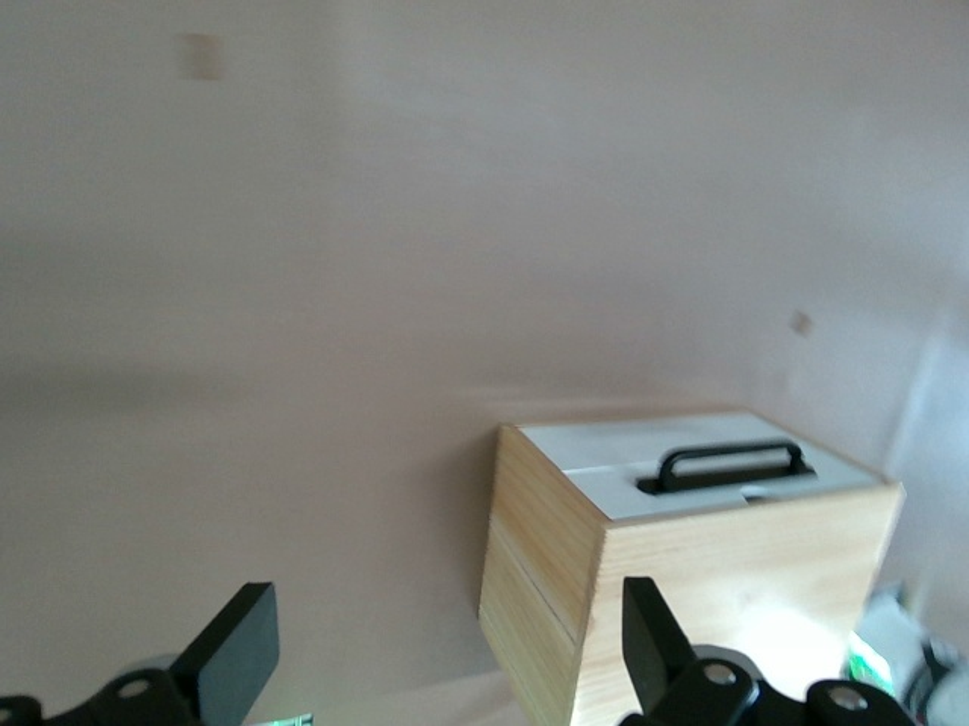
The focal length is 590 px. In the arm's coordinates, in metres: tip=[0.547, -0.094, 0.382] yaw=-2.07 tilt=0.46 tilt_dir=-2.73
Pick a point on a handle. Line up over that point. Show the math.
Handle: pixel (668, 483)
Where the gripper would land: (312, 295)
Gap right in the image ≈ 0.261 m
Gap up in the image ≈ -0.157 m
Image right, in the arm's axes = (cos(yaw), sin(yaw)) = (cos(-2.07), sin(-2.07)) = (-0.479, -0.878)
Image up, in the arm's axes = (-sin(yaw), cos(yaw)) = (0.878, -0.479)
Move = gap right × image right + gap up × image up = 0.261 × (-0.479, -0.878) + (-0.157) × (0.878, -0.479) = (-0.263, -0.154) m
Goal = tip + move = (0.547, -0.094) + (-0.263, -0.154) = (0.284, -0.248) m
Length of the move = √((-0.263)² + (-0.154)²) = 0.305 m
Lined up before moving (within 0.02 m)? 0.305 ≥ 0.02, so no
